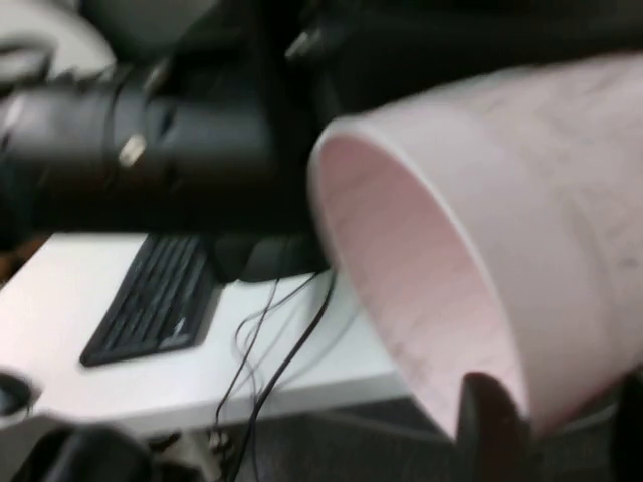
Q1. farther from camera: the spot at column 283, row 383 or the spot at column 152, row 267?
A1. the spot at column 152, row 267

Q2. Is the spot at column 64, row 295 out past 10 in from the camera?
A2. yes

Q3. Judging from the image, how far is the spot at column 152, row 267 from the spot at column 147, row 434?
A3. 8.5 in

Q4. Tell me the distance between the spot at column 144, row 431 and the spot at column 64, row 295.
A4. 11.2 in

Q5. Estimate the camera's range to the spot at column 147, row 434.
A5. 20.6 in

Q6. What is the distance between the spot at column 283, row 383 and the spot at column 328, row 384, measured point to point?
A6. 1.5 in

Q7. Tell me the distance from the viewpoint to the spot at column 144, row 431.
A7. 20.7 in

